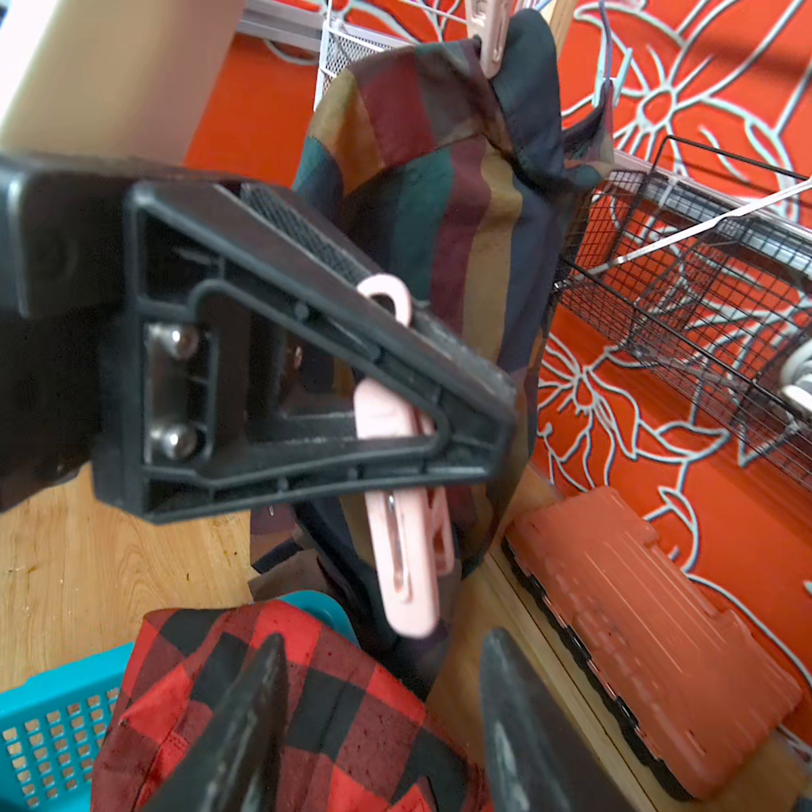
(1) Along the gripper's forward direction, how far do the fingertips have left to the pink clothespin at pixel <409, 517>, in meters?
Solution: It's 0.017 m.
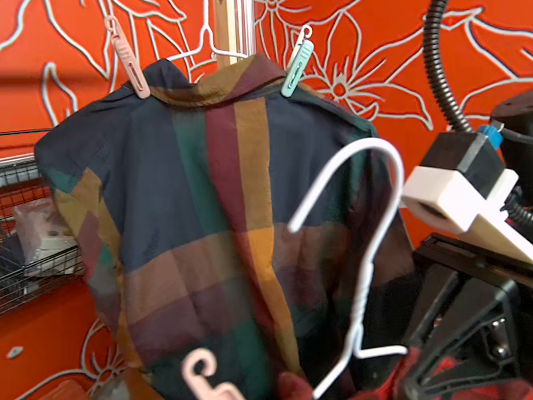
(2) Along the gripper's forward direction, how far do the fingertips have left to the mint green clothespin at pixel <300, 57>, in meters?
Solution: It's 0.339 m.
